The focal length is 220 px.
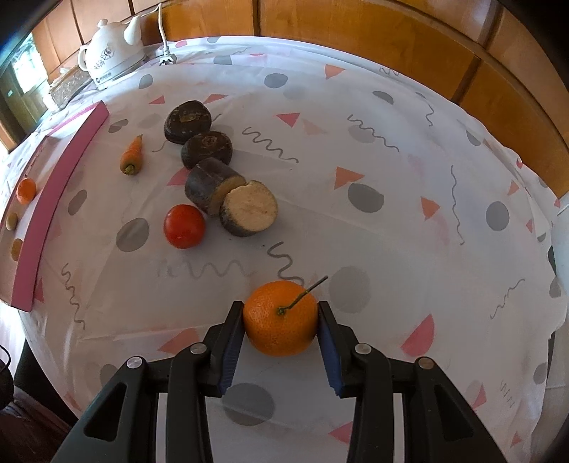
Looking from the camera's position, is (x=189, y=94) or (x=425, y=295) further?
(x=189, y=94)

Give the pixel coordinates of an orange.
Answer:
[281, 324]

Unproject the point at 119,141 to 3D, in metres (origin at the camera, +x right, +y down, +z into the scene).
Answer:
(-0.189, -0.127, 0.184)

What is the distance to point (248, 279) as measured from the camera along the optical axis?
0.138 metres

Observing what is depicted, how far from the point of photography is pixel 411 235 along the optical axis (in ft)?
0.507

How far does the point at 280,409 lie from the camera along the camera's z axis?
0.105 meters

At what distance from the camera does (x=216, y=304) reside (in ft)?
0.427

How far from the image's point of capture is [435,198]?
0.562 feet

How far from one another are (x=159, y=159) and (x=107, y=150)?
0.308 feet

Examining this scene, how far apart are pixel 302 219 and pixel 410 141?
0.166m

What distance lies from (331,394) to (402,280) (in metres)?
0.093

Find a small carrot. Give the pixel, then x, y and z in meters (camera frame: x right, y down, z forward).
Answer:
[132, 157], at (-0.135, -0.084, 0.155)

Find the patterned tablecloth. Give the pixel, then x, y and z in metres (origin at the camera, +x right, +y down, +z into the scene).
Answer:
(391, 214), at (0.091, -0.028, 0.161)

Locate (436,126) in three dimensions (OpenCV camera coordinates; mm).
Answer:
(198, -154, 191)

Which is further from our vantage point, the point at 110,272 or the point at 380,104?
the point at 380,104

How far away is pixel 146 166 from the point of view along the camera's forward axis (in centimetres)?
17.0

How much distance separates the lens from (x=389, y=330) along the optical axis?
0.417ft

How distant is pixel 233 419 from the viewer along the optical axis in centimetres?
10.1

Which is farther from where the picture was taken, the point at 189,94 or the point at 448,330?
the point at 189,94

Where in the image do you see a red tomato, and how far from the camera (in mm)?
(184, 226), 127 mm

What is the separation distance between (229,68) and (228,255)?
27.7 cm
